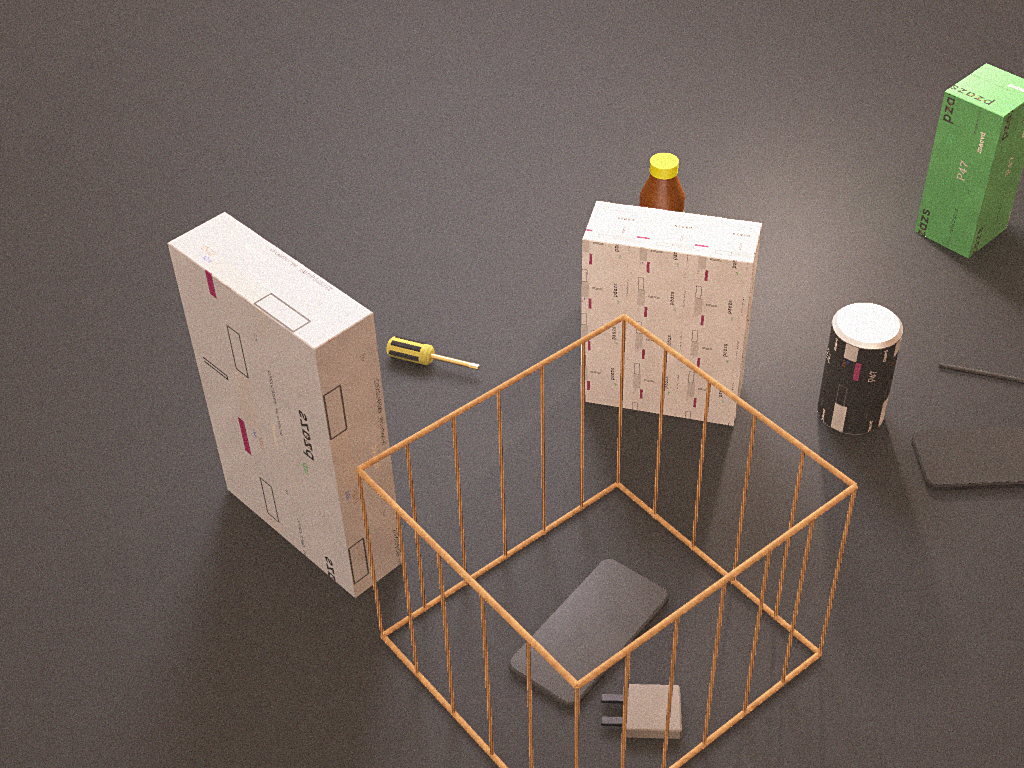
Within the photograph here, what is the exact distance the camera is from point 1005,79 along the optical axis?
1509 millimetres

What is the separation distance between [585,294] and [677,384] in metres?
0.136

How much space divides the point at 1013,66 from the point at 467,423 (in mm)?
973

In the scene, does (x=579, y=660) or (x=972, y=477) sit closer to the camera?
(x=579, y=660)

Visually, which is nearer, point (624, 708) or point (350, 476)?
point (624, 708)

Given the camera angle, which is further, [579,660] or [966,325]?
[966,325]

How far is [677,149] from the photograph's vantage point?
1.759 m

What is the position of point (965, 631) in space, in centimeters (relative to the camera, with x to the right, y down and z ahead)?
(39.3, 21.5, 121.7)

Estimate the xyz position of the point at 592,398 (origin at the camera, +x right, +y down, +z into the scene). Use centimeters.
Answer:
(8.2, 1.5, 142.8)

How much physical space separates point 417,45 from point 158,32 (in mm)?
377

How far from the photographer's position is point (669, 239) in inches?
50.71

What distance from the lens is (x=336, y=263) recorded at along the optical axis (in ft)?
5.280

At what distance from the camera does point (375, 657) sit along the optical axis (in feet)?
3.977

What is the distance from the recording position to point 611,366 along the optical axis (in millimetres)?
1391

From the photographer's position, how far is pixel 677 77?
1.881 m

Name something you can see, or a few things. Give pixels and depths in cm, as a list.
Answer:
- box [672,299]: 131.3 cm

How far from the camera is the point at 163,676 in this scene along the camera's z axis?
120.3 cm

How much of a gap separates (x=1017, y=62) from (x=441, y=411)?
3.260 ft
